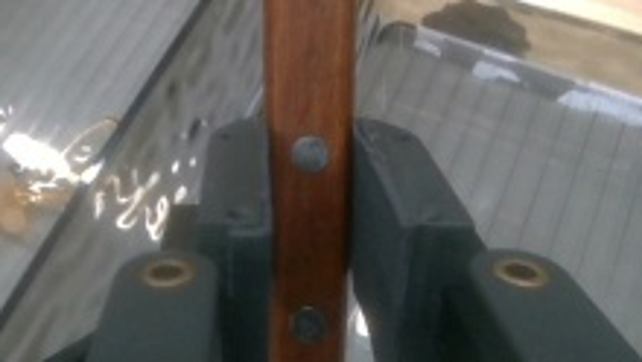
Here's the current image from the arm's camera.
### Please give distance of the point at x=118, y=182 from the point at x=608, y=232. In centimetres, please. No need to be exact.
17

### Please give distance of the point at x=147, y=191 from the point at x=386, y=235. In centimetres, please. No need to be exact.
14

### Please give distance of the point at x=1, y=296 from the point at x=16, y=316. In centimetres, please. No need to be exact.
9

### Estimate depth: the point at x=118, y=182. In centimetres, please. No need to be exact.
18

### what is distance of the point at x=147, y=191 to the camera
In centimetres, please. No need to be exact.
20

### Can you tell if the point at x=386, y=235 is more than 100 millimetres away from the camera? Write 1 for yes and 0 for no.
0

